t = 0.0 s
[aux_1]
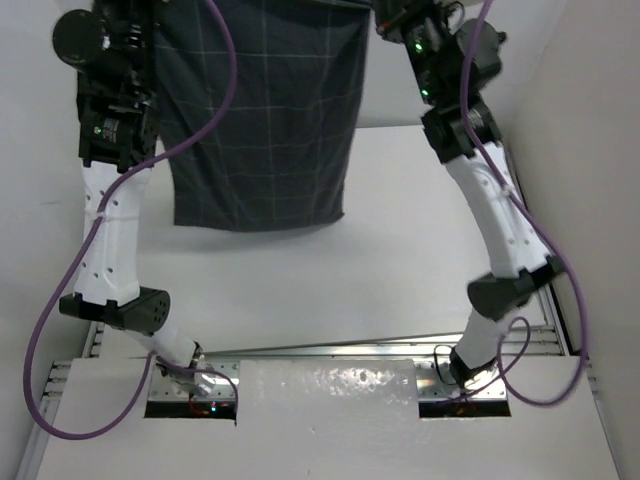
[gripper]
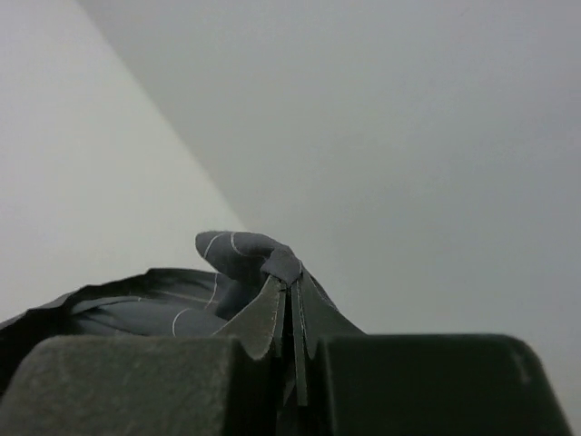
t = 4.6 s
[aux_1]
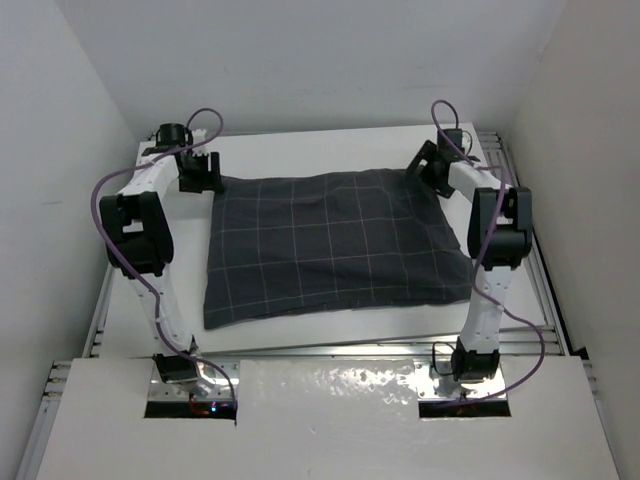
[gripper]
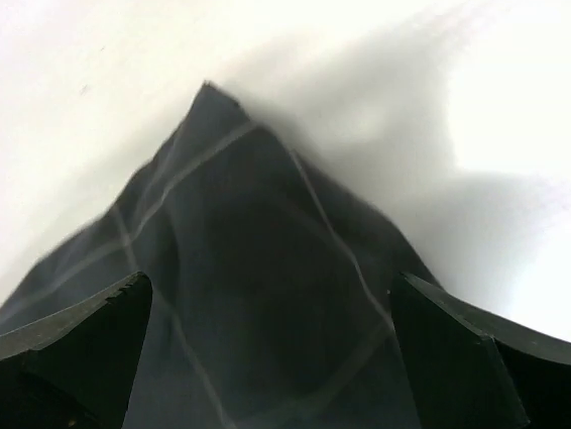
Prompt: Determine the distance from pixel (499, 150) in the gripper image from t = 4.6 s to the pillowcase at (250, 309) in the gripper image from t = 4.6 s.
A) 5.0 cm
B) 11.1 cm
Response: B) 11.1 cm

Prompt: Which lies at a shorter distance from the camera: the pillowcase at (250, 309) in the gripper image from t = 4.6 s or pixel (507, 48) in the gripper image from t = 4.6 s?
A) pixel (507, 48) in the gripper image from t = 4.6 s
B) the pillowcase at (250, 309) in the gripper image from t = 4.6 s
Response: A) pixel (507, 48) in the gripper image from t = 4.6 s

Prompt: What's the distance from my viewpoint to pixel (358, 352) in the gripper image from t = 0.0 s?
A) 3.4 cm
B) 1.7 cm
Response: A) 3.4 cm

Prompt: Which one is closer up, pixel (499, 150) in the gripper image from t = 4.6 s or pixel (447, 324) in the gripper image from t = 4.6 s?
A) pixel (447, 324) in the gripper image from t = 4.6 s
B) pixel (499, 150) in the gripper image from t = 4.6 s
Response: A) pixel (447, 324) in the gripper image from t = 4.6 s

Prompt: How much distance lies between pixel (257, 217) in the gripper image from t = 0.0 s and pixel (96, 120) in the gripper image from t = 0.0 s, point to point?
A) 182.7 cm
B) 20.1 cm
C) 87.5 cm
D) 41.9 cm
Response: D) 41.9 cm

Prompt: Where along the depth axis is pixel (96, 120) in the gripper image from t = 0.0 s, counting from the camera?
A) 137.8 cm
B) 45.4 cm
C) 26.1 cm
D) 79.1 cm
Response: D) 79.1 cm

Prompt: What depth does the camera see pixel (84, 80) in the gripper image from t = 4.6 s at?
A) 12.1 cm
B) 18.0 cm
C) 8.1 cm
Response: B) 18.0 cm

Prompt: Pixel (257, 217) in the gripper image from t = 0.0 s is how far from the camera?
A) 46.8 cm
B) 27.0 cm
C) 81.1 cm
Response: C) 81.1 cm

